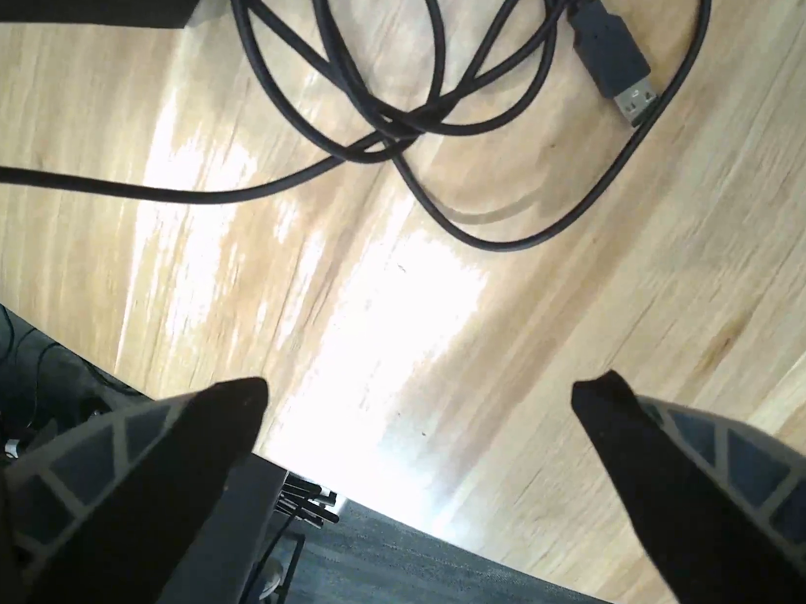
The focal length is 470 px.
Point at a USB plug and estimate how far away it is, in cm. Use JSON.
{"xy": [604, 45], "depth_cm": 13.5}
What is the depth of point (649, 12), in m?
0.136
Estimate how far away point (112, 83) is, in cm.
15.4
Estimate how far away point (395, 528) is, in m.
1.287
